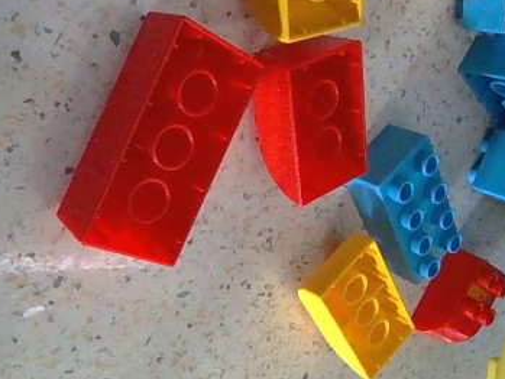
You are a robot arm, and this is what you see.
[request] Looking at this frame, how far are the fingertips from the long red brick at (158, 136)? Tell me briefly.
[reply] The long red brick at (158, 136) sits 6.9 cm from the gripper's fingertips.
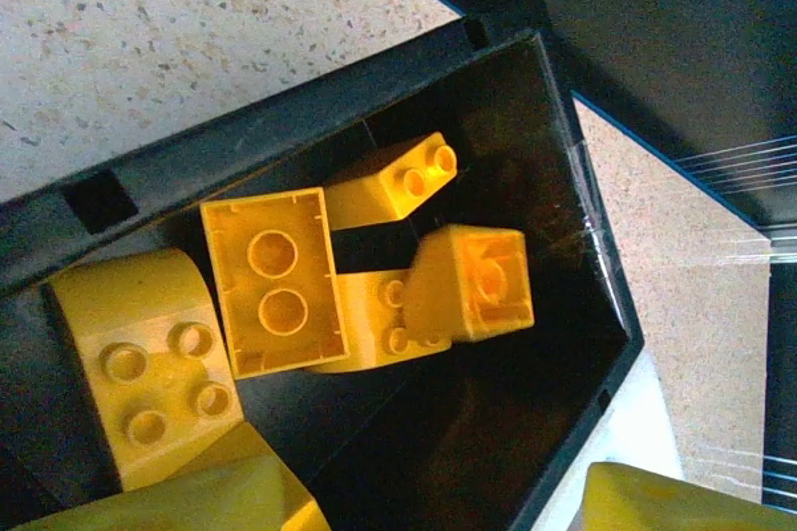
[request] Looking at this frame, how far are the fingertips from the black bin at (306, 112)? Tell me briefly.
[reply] The black bin at (306, 112) sits 7.0 cm from the gripper's fingertips.
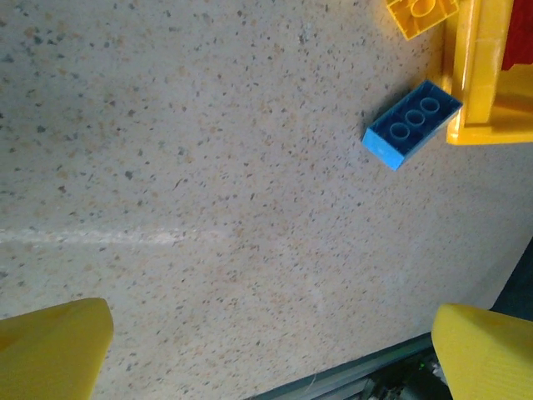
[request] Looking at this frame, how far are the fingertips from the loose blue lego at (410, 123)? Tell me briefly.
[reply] The loose blue lego at (410, 123) sits 17.9 cm from the gripper's fingertips.
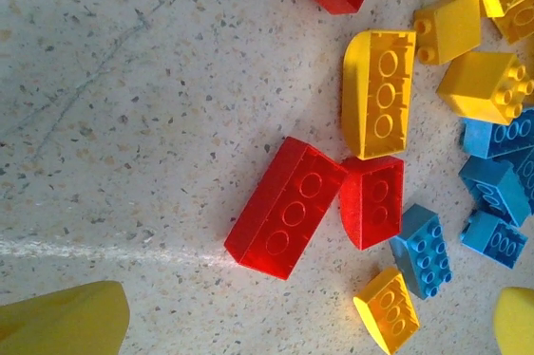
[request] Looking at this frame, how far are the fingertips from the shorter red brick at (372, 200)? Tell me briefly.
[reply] The shorter red brick at (372, 200) sits 12.0 cm from the gripper's fingertips.
